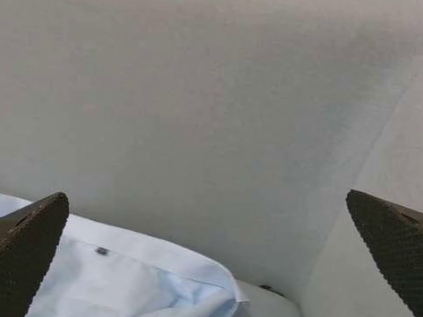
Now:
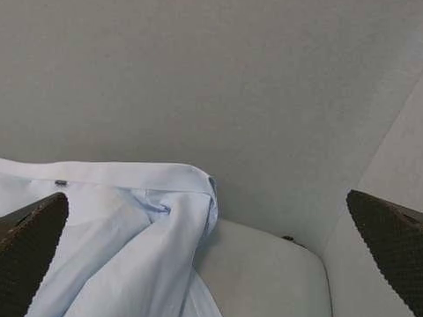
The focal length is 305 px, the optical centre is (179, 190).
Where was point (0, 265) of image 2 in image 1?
on the gripper
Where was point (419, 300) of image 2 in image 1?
on the gripper
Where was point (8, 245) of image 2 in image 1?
on the gripper
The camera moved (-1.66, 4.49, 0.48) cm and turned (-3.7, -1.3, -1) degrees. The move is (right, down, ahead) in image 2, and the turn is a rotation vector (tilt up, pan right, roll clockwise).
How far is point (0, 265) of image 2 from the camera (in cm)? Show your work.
Same point in image 1: it moves with the camera, so can't triangulate
Depth by eye ≈ 7.0 cm
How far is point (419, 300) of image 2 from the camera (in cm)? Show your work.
Same point in image 1: it moves with the camera, so can't triangulate
Depth by eye ≈ 7.9 cm
